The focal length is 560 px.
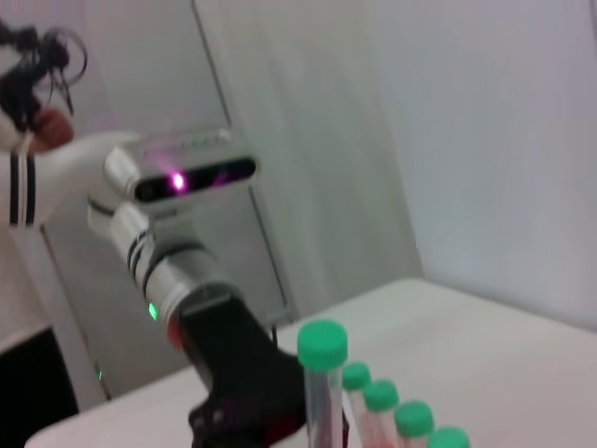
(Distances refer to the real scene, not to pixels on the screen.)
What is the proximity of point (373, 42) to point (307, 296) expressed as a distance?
1188 millimetres

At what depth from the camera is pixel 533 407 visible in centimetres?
51.1

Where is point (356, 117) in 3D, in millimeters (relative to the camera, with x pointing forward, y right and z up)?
(1198, 110, 230)

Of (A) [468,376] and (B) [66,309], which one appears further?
(B) [66,309]

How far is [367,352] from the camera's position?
2.316ft

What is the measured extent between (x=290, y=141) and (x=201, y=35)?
66.1 cm

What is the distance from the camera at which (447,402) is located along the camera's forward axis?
0.554 m

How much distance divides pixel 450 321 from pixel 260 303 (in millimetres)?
1459

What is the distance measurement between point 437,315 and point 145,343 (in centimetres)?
152.7

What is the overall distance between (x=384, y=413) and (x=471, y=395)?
218 mm

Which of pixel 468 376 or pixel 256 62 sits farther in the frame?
pixel 256 62

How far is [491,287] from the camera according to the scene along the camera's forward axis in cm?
76.4

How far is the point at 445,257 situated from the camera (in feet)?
2.766

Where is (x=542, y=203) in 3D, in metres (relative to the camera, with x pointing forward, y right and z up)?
(0.619, 0.258, 0.025)

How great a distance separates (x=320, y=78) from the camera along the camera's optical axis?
51.10 inches

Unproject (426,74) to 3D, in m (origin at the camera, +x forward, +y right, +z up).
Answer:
(0.735, 0.158, 0.196)

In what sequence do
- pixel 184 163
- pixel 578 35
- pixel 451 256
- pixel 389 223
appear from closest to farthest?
pixel 184 163 → pixel 578 35 → pixel 451 256 → pixel 389 223

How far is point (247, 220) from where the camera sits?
6.850 ft

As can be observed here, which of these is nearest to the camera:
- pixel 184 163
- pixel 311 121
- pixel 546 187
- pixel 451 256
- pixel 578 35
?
pixel 184 163

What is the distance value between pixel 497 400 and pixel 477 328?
165 mm

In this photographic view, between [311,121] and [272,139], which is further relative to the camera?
[272,139]

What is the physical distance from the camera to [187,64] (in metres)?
1.988

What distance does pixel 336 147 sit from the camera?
4.381 feet
